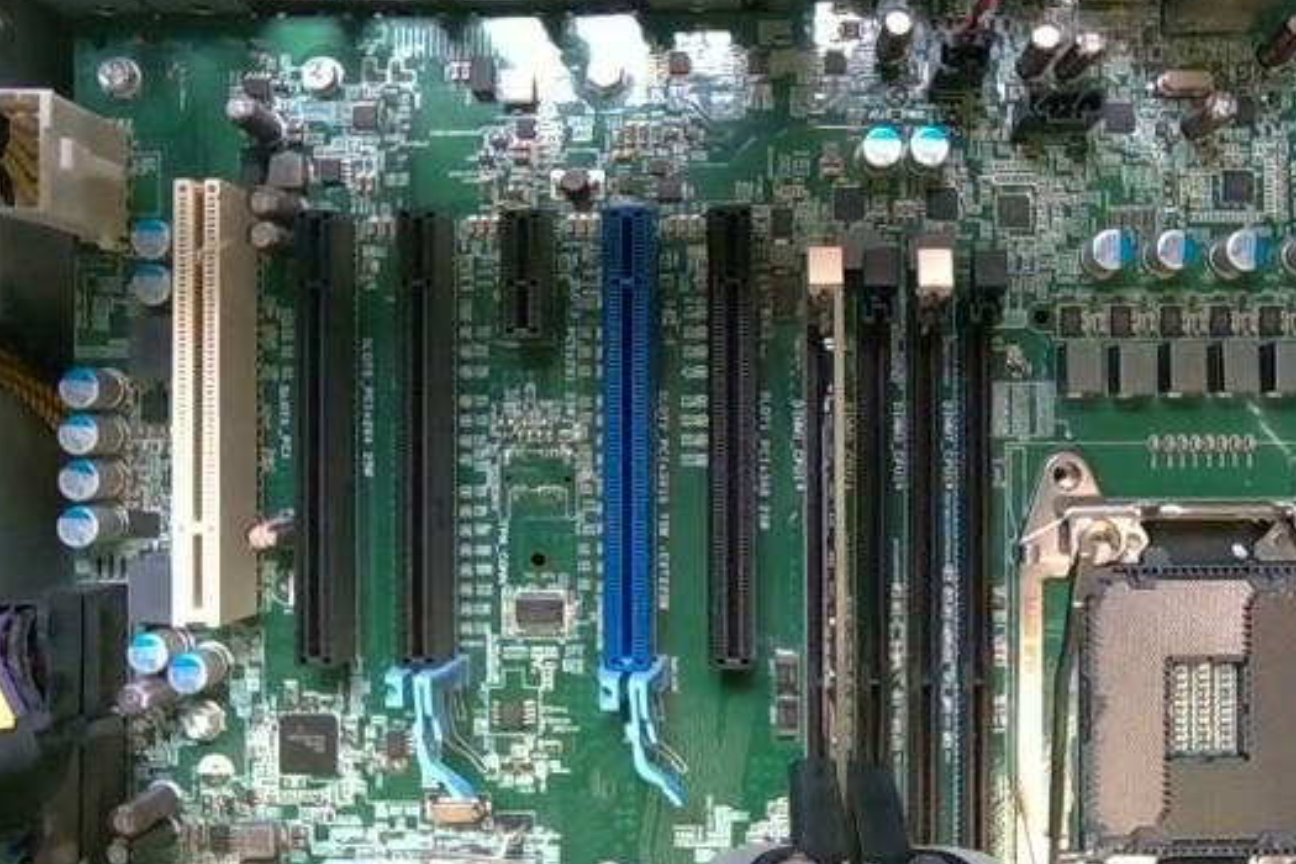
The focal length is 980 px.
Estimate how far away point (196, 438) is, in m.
0.18
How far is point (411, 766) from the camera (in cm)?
19.8
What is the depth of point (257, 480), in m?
0.20
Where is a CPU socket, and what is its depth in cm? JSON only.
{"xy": [1208, 714], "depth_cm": 19.6}
